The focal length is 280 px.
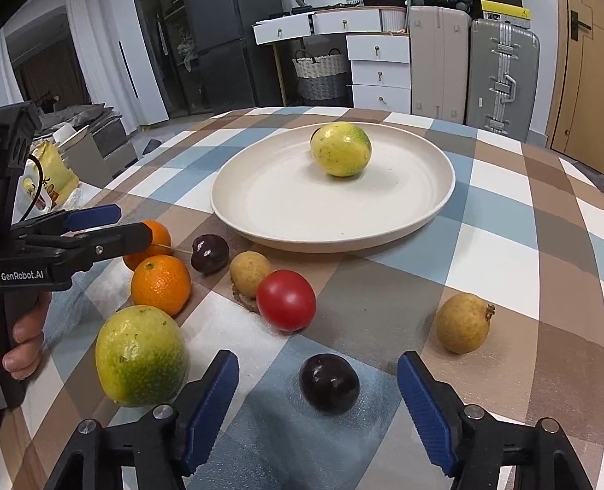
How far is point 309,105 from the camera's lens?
6.102ft

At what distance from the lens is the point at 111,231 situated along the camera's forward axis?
13.9 centimetres

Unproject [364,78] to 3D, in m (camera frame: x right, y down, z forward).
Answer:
(0.366, -1.053, 1.508)

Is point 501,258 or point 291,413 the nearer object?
point 291,413

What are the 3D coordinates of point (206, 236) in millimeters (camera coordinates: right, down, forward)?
(-68, -8, 196)

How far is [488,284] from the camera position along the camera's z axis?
154 millimetres

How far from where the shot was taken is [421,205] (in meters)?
0.210

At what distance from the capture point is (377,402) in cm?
11.6

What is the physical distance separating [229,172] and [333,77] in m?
1.768

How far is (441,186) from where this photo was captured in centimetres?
21.0

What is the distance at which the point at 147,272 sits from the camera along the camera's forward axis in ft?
0.523

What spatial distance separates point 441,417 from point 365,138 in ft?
0.732

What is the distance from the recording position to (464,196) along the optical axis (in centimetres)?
22.3

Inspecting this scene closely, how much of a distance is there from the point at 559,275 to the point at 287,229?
216 millimetres

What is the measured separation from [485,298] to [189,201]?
0.287 metres

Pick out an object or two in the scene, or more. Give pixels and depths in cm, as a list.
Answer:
- tan fruit (462,323): 11.2 cm

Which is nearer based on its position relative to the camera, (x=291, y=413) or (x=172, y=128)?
(x=291, y=413)

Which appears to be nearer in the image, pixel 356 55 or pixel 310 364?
pixel 310 364
